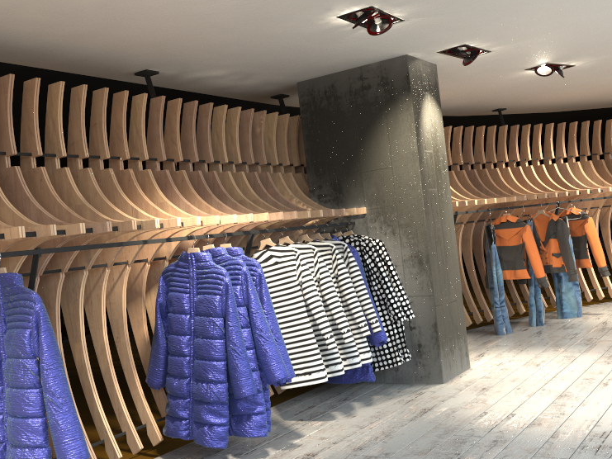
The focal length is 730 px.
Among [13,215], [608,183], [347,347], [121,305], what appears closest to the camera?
[13,215]

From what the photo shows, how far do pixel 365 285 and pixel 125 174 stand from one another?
6.77 feet

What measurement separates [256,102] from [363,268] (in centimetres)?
293

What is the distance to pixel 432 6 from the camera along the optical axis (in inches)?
192

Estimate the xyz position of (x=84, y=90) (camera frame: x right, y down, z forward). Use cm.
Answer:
(-146, -92, 482)

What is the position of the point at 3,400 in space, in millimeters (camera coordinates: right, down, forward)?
(-1445, 819, 3477)

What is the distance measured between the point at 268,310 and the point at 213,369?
52 cm

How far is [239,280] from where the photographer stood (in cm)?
462

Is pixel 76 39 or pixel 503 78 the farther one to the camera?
pixel 503 78

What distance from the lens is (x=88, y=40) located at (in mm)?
4751

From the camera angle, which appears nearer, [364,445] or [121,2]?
[121,2]

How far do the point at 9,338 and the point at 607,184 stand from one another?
8.48 metres

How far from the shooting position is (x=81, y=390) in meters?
7.84

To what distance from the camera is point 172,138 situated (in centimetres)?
563

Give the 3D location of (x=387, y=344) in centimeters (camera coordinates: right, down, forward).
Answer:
(67, 94, 596)

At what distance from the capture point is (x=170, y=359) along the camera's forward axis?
473cm

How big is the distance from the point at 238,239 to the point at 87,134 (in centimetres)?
400

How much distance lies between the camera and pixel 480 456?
4.15 m

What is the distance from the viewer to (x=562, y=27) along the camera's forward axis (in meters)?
5.86

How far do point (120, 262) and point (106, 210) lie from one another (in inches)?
14.7

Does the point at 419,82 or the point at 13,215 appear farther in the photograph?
the point at 419,82

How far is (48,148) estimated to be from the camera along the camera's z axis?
475 centimetres

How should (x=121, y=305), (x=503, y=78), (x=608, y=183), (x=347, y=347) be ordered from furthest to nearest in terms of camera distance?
(x=608, y=183)
(x=503, y=78)
(x=347, y=347)
(x=121, y=305)
